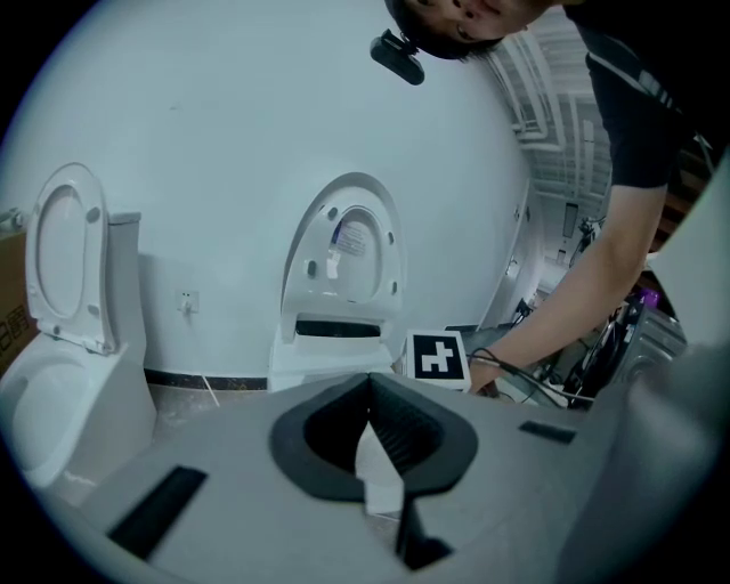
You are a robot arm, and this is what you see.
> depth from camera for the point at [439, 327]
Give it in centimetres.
125.4
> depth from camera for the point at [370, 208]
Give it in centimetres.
53.3
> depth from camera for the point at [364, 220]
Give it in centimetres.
56.0
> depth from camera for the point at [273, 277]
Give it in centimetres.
54.9
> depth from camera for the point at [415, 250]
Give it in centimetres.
82.6
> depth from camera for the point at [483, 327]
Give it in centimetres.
189.3
